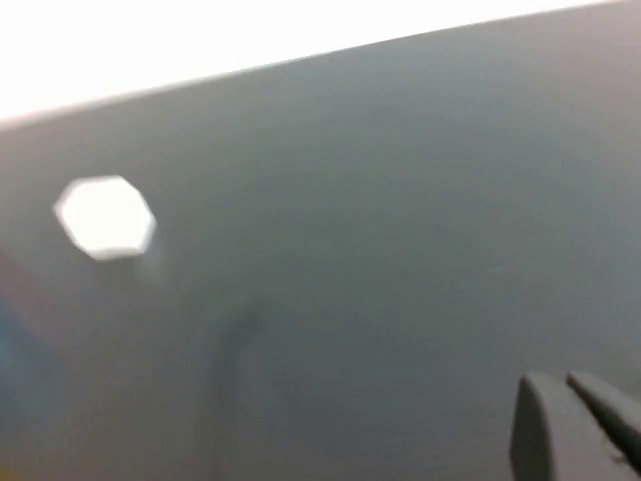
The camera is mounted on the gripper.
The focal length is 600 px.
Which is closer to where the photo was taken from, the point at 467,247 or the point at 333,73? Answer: The point at 467,247
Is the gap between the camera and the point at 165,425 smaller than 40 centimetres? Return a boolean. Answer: True
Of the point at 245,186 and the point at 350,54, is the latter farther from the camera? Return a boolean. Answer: True
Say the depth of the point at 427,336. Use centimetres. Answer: 27.5 centimetres
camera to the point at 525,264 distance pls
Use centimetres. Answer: 29.5 centimetres
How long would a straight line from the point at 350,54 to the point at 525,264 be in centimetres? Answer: 30.5 centimetres
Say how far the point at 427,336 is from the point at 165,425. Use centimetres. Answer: 12.4 centimetres
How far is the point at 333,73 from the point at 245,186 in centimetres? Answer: 16.1 centimetres
